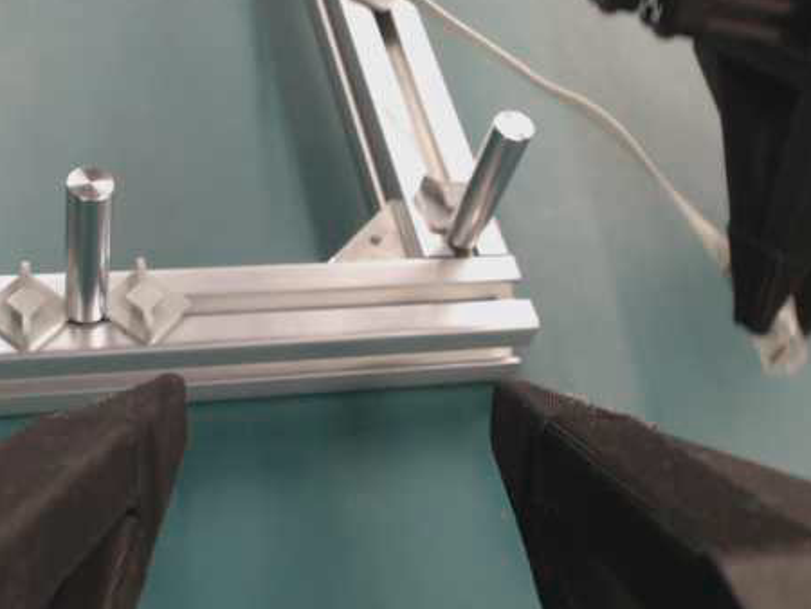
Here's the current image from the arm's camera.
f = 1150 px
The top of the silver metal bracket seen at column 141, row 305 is 3.5 centimetres above the table.
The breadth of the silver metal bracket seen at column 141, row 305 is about 2.2 centimetres.
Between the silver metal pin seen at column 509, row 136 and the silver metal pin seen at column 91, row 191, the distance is 12.6 centimetres.
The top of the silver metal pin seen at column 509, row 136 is 8.3 centimetres above the table.
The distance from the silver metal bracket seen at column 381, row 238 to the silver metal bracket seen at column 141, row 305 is 9.2 centimetres.
